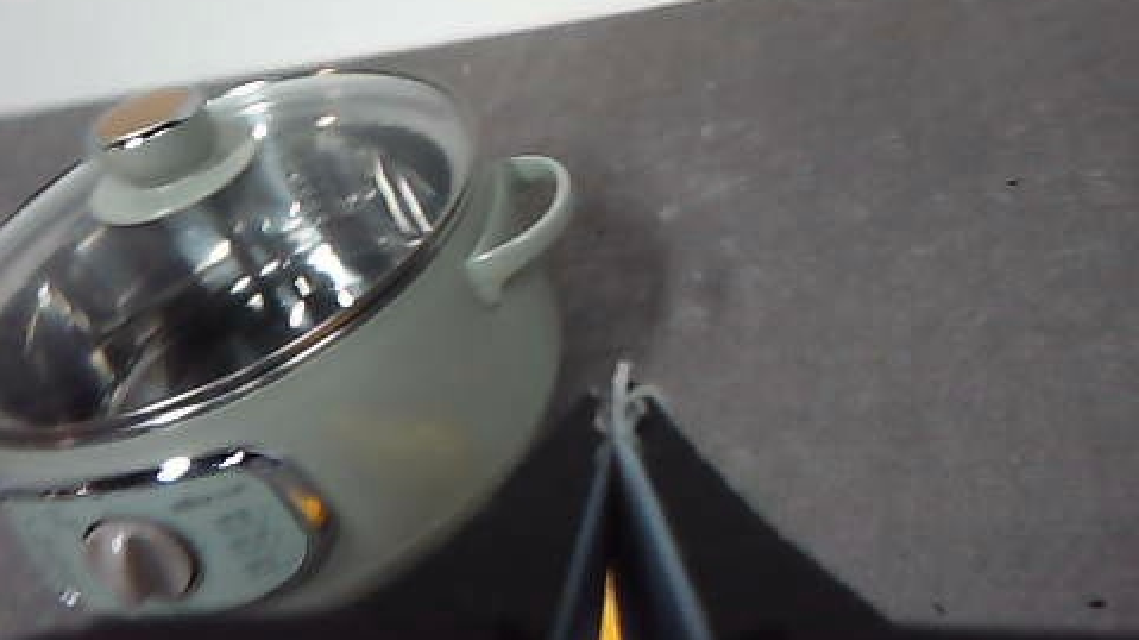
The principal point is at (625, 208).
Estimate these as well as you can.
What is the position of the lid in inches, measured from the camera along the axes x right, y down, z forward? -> -8.7, 0.8, 21.2
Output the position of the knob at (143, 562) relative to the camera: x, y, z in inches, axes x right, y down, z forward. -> -6.5, 4.8, 14.6
